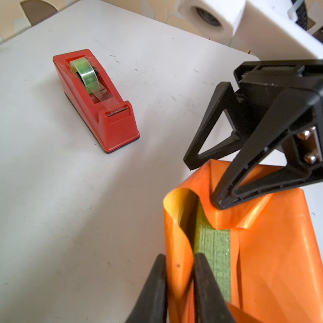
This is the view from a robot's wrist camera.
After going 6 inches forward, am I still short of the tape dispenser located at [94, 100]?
yes
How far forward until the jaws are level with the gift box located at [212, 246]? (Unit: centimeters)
2.1 centimeters
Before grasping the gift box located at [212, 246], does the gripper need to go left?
no
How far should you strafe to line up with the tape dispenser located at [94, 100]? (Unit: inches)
left: 5.0 inches
